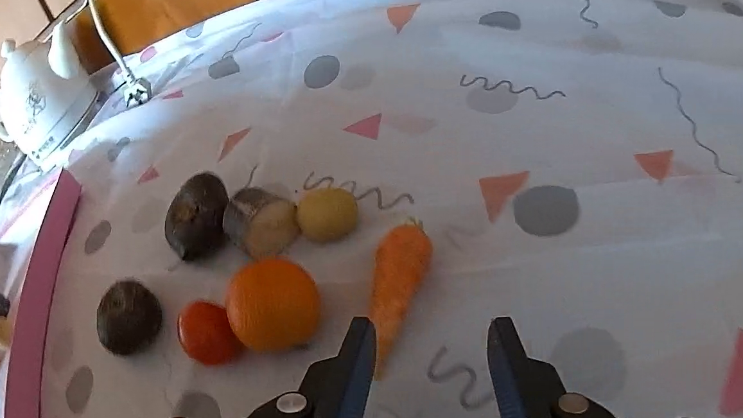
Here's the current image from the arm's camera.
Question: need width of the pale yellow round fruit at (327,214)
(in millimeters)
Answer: For the pale yellow round fruit at (327,214), the width is 29mm.

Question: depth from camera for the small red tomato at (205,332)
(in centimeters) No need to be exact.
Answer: In this image, the depth of the small red tomato at (205,332) is roughly 14cm.

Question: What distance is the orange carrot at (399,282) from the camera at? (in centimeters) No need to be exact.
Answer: In camera coordinates, the orange carrot at (399,282) has a depth of 15cm.

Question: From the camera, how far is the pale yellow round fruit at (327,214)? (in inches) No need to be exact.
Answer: Relative to the camera, the pale yellow round fruit at (327,214) sits at a depth of 7in.

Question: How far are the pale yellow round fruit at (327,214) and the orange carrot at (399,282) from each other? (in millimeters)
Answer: Measured point to point, the pale yellow round fruit at (327,214) and the orange carrot at (399,282) are 50mm apart.

